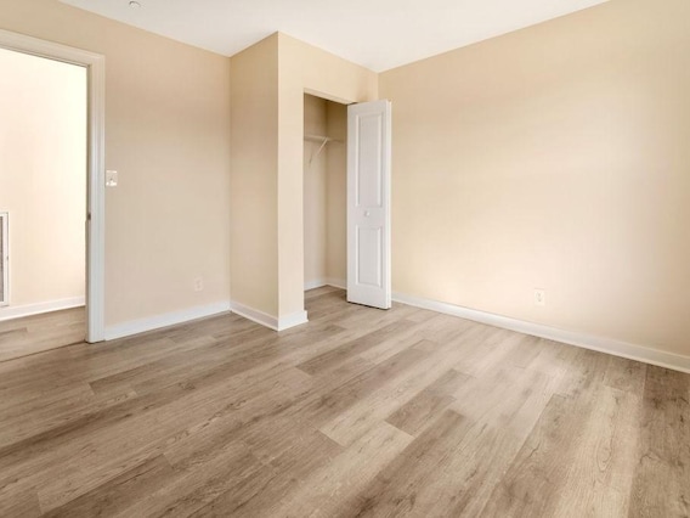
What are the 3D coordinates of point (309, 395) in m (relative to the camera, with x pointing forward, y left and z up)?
(2.05, 0.21, -0.79)

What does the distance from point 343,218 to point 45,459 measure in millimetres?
3749

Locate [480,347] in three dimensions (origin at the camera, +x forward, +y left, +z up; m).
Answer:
(2.77, -1.05, -0.69)

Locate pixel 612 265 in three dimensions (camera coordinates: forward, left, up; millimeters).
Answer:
(2632, -1965, -49)

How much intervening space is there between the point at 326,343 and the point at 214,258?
1.52 metres

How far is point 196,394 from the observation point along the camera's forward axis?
205 cm

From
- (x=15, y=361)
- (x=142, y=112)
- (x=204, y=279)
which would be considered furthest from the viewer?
(x=204, y=279)

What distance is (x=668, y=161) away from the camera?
7.84 feet

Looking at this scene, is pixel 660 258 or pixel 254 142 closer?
pixel 660 258

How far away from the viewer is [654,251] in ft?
8.10

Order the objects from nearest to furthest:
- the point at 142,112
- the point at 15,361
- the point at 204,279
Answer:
the point at 15,361
the point at 142,112
the point at 204,279

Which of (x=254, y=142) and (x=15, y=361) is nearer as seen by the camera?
(x=15, y=361)

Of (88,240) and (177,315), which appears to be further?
(177,315)

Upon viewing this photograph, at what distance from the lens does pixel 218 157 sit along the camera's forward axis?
11.4 ft

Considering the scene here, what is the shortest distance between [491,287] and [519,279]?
0.84 feet

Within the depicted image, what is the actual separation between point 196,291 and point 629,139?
3.73 meters

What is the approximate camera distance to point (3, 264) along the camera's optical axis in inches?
129

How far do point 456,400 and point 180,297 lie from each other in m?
2.57

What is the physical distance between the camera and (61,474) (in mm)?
1414

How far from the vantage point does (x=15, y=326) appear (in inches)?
123

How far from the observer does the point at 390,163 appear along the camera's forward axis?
3732mm

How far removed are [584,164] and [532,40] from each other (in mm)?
1115

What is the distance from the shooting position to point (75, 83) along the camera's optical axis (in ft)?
12.0
